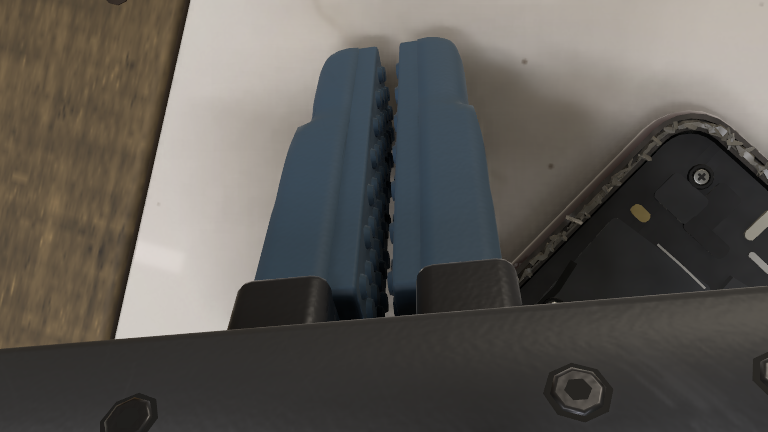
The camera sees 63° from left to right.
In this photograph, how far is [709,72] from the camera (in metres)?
0.116

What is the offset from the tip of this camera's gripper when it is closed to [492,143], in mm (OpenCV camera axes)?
(19, 11, 4)

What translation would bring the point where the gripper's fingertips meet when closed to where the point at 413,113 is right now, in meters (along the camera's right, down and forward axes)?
(0.002, 0.009, -0.025)

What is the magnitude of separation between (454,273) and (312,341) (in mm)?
18

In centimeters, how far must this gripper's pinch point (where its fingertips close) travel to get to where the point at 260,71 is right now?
2.9

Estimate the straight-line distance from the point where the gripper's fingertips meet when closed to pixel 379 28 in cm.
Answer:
1.4

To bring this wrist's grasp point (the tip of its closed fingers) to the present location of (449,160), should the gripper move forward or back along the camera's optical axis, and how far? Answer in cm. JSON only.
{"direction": "back", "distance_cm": 3.7}

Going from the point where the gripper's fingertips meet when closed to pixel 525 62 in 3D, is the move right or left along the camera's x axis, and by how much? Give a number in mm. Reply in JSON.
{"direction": "right", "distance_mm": 25}

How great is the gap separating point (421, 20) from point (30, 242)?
3.81 inches

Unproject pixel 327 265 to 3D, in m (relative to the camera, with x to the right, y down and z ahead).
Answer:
(-0.006, 0.006, 0.071)

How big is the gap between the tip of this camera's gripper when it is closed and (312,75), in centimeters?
1.9

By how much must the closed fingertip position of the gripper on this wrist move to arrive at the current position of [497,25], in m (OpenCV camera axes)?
(0.020, -0.012, 0.002)

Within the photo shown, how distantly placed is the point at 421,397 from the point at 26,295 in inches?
4.79

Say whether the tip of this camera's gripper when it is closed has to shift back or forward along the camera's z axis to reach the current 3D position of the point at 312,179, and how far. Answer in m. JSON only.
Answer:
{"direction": "back", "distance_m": 0.035}

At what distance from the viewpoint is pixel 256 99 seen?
128 mm

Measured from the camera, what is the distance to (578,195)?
0.118 metres

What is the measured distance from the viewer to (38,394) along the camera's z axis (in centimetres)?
5.4

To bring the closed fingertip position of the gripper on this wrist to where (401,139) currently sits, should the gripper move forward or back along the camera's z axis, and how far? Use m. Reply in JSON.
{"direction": "back", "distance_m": 0.030}

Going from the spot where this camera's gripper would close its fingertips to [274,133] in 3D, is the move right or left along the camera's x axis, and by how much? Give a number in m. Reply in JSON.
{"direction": "left", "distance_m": 0.025}

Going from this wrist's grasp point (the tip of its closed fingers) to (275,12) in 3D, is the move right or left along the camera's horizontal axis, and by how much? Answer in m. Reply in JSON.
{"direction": "left", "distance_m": 0.024}
